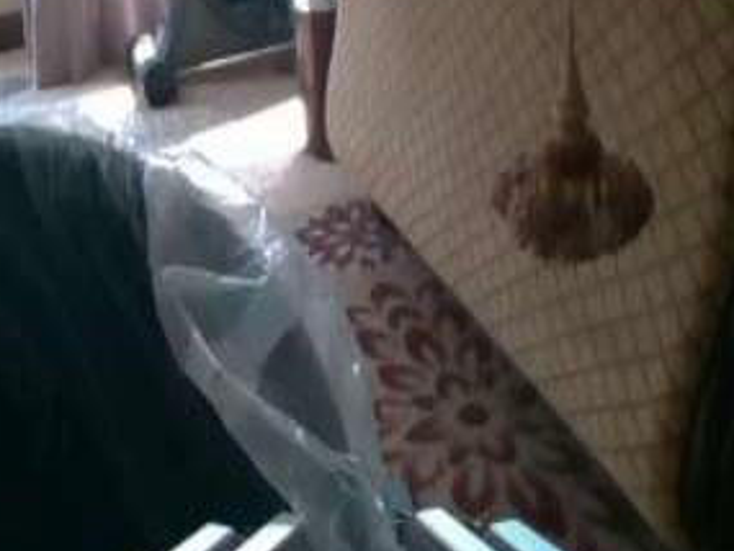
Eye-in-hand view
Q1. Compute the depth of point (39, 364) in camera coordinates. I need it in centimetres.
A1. about 22.8 cm

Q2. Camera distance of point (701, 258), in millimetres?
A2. about 677 mm

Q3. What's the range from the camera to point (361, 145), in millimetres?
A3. about 1269 mm

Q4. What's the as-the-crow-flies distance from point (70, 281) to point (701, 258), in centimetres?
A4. about 56.7 cm

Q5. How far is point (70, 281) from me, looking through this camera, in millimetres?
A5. about 224 mm

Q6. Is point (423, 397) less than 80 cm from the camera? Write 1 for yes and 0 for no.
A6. 0

